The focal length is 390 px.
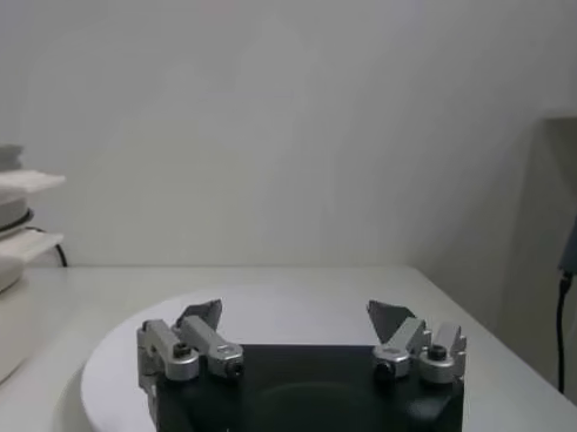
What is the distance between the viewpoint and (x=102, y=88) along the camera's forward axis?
0.630 metres

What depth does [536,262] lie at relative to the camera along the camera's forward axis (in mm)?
758

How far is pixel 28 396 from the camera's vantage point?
34.5 cm

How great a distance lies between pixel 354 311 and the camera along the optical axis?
20.88 inches

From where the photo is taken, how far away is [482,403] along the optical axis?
0.349 meters

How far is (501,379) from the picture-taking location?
385mm

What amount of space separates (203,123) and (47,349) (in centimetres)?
40.5

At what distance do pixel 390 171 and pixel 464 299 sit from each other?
30.3 centimetres

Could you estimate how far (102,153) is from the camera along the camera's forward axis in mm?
651

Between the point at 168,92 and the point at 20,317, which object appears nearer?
the point at 20,317

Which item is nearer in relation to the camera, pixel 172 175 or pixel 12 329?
pixel 12 329

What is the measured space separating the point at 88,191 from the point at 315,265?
426 mm

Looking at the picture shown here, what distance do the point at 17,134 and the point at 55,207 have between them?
136 millimetres

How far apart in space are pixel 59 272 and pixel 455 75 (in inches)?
30.11

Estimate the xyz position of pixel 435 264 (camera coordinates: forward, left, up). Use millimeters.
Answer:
(742, -281, -93)

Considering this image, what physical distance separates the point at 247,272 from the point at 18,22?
1.804 ft

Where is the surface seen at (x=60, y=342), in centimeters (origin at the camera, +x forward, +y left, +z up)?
(43.6, 26.5, -14.6)

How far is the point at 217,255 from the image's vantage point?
0.703 metres

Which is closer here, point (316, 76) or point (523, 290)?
point (316, 76)

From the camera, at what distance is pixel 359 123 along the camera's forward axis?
0.672 metres

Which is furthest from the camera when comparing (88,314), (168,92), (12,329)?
(168,92)

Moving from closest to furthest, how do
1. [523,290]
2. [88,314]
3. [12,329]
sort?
1. [12,329]
2. [88,314]
3. [523,290]

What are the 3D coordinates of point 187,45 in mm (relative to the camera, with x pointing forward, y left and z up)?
(623, 165, 279)
